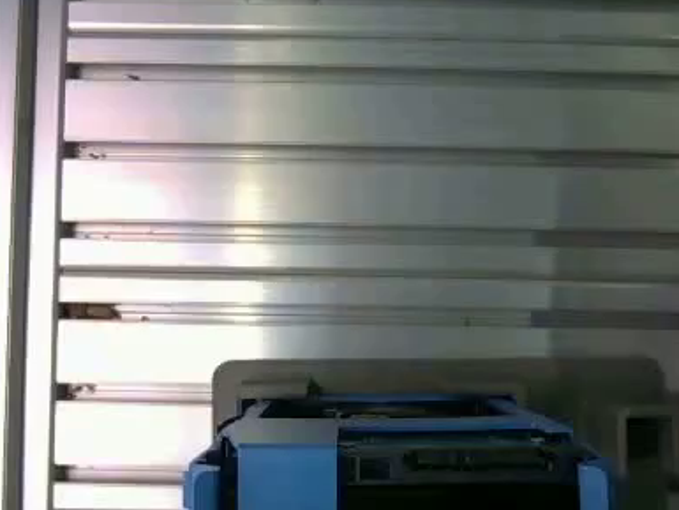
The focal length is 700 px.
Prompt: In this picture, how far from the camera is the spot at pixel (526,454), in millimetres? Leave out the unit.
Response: 190

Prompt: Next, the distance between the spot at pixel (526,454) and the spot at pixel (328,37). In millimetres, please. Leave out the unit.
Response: 243

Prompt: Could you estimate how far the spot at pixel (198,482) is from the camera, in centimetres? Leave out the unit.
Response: 17.8

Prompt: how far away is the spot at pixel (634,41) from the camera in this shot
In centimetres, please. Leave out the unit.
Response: 35.9

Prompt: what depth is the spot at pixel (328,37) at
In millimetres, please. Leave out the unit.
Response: 360

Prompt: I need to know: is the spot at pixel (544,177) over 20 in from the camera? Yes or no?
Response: no

